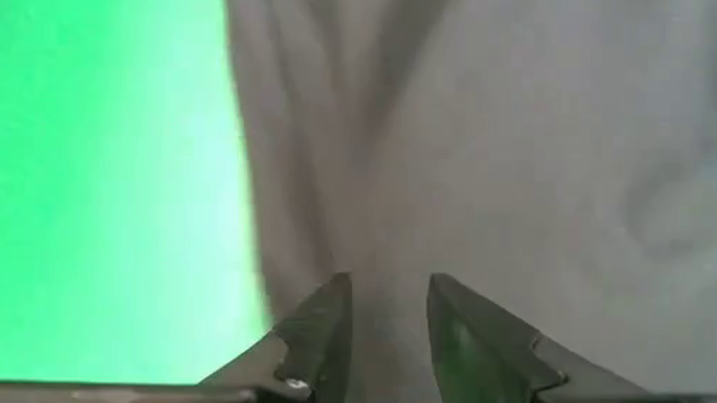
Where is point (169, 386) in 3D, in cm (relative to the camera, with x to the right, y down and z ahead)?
(-1.5, 1.5, 3.6)

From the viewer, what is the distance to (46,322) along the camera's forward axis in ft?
0.59

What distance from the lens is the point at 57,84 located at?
200mm

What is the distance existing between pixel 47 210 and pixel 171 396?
19.6 cm

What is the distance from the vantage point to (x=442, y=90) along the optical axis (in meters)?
0.19

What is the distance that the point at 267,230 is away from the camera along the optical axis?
0.610ft

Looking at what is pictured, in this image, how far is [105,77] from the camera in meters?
0.20

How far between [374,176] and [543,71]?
3.30 inches

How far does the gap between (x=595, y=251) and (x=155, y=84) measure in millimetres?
197

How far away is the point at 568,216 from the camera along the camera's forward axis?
18.7 cm

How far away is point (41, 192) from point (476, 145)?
0.612ft

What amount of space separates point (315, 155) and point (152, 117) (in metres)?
0.07

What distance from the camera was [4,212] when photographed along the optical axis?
189 mm

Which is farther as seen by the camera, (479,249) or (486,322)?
(479,249)

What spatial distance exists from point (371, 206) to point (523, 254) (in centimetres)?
6.3

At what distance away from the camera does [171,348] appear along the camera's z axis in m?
0.18

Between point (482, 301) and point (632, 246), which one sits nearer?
point (482, 301)

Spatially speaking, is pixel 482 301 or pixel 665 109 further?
pixel 665 109

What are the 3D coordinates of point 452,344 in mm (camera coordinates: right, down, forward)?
(17, 26, 84)

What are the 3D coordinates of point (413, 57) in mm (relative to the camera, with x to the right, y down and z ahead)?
(23, -60, 195)

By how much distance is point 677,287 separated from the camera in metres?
0.18
